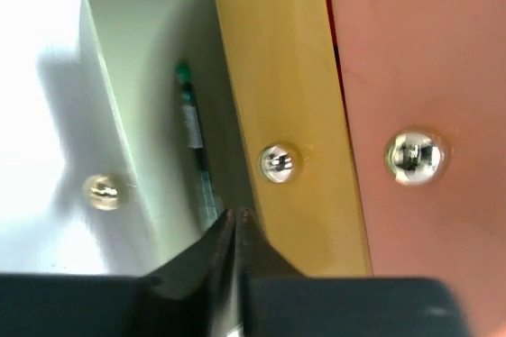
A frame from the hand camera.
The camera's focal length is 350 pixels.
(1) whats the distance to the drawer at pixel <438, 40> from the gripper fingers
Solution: about 9.9 cm
